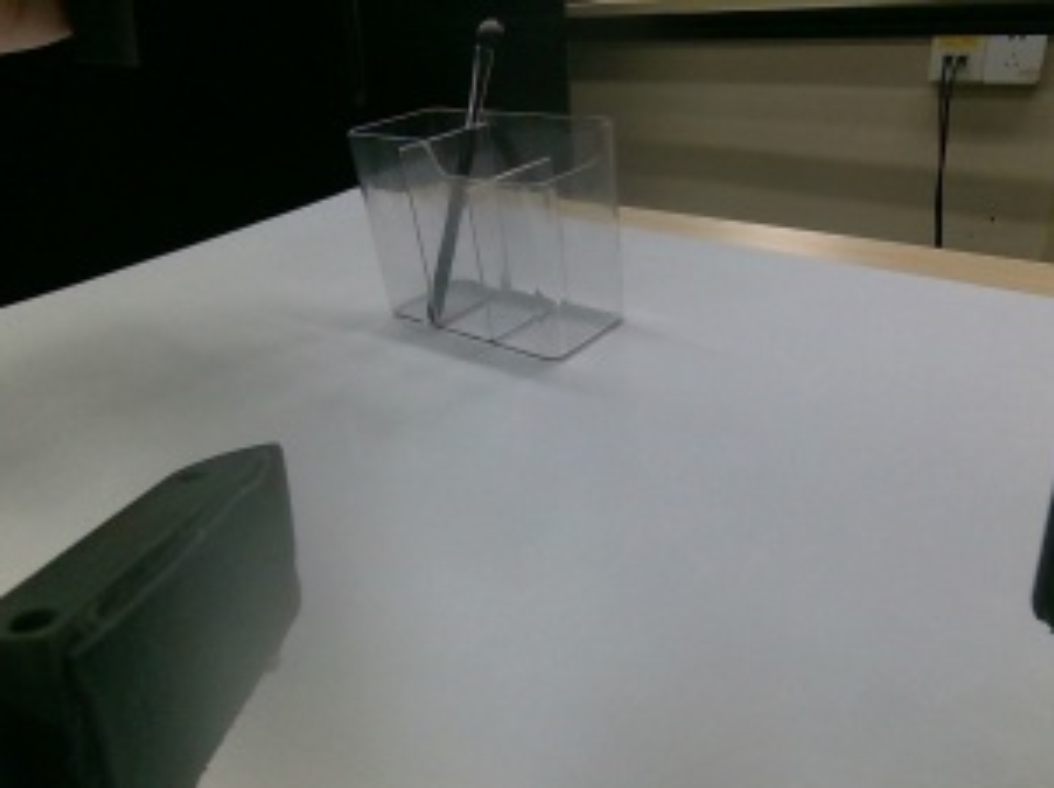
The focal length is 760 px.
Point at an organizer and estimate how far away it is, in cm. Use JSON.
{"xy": [488, 194], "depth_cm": 33.3}
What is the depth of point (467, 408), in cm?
33.6
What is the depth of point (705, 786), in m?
0.176
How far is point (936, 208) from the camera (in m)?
1.395
